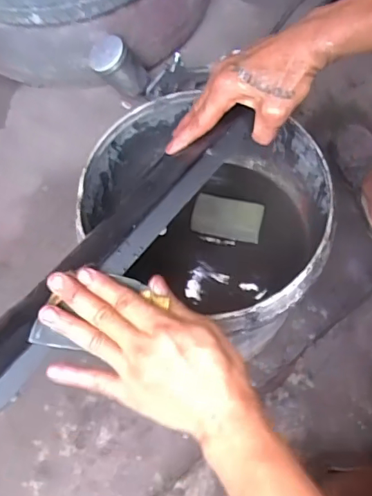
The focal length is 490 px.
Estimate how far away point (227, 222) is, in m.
0.69
